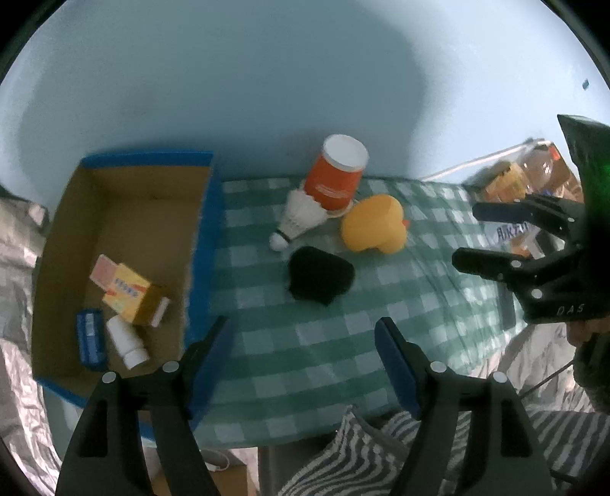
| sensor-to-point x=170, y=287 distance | 0.27 m |
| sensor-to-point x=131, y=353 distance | 0.21 m |
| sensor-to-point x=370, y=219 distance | 0.30 m |
